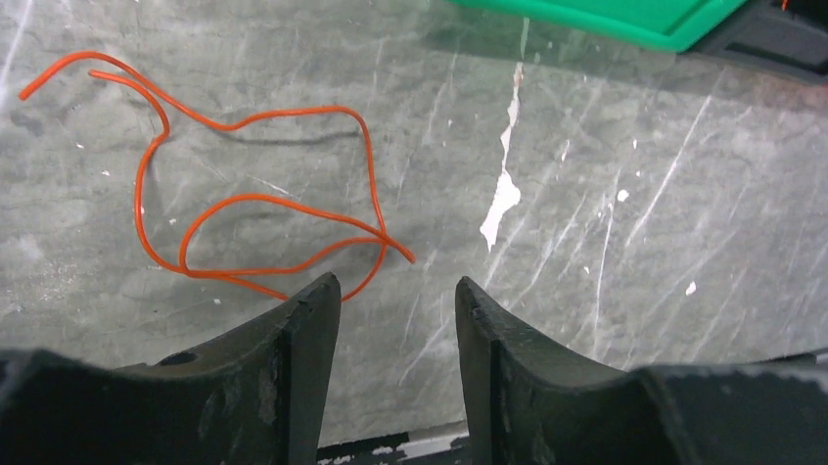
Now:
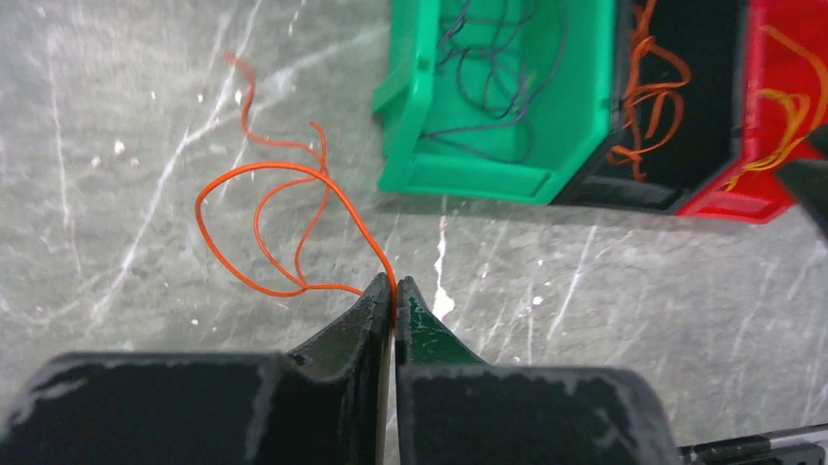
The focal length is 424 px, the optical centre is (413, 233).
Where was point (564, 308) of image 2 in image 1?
[651, 207]
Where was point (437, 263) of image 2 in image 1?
[505, 136]
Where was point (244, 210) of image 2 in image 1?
[207, 23]
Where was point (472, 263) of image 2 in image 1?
[550, 139]
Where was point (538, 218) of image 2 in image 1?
[644, 79]
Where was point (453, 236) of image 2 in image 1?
[530, 95]
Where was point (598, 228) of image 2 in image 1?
[713, 100]
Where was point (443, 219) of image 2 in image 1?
[520, 68]
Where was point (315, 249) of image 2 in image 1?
[328, 100]
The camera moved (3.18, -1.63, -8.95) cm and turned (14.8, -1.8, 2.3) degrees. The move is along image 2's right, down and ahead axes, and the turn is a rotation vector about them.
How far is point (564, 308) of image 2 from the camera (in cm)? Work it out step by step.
Match in image 1: (651, 207)
Lens distortion: small
Corrected for the turn = (651, 207) rotated by (-14.8, 1.8, -2.3) degrees = (674, 308)
Disparity in x = 674 - 564 = 110 px
Pixels from centre = 674 - 413 = 261 px
Depth = (focal length * move right - pixels from centre * move ahead) / disparity = (424 * 3.18 - 261 * (-8.95)) / 110 = (1348.32 - (-2335.95)) / 110 = 3684.27 / 110 = 33.5 cm
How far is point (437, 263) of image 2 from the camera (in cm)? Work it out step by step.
Match in image 1: (505, 136)
Lens distortion: small
Corrected for the turn = (505, 136) rotated by (-14.8, 1.8, -2.3) degrees = (515, 243)
Disparity in x = 515 - 437 = 78 px
Pixels from centre = 515 - 413 = 102 px
Depth = (focal length * move right - pixels from centre * move ahead) / disparity = (424 * 3.18 - 102 * (-8.95)) / 78 = (1348.32 - (-912.9)) / 78 = 2261.22 / 78 = 29.0 cm
